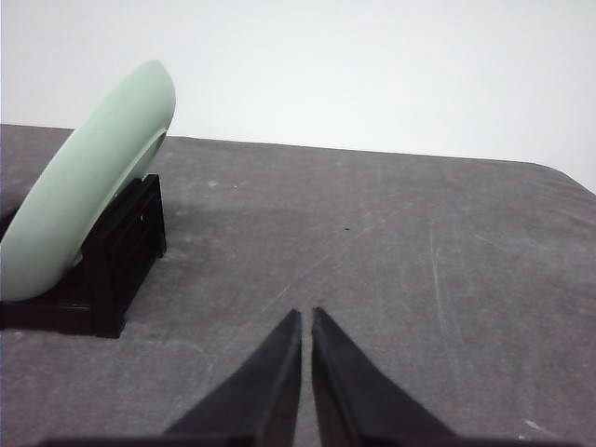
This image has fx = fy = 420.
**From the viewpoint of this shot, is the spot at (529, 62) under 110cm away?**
Yes

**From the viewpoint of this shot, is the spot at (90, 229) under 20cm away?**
No

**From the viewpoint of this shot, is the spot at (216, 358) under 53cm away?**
Yes

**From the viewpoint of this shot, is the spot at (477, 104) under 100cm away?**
Yes

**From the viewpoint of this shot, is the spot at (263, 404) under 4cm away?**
No

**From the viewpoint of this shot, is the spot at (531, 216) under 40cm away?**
No

